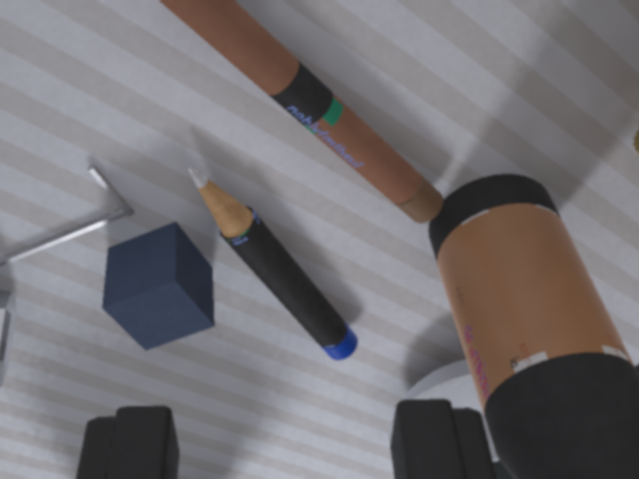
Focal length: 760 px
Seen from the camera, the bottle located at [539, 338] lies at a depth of 21 centimeters.
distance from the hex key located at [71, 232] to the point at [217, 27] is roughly 10 centimeters
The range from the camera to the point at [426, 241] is 28 centimeters.
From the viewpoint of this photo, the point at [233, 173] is 25 centimeters away.
